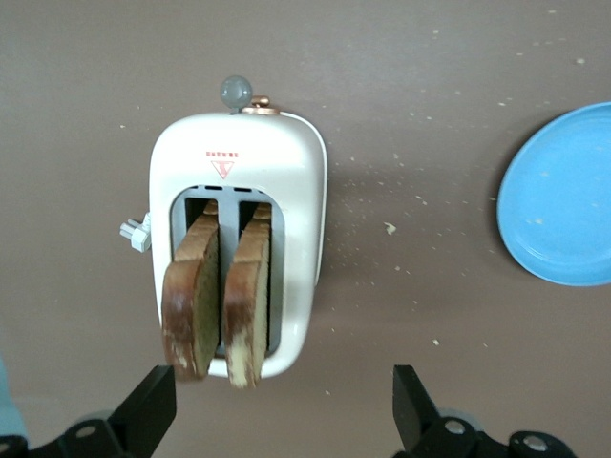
### If the blue plate at (x=555, y=195) gets towed away from the middle of the image, which side goes first, right or left?
right

### Does the right half of the photo contain more or less of the blue plate at (x=555, y=195) than the left half?
more

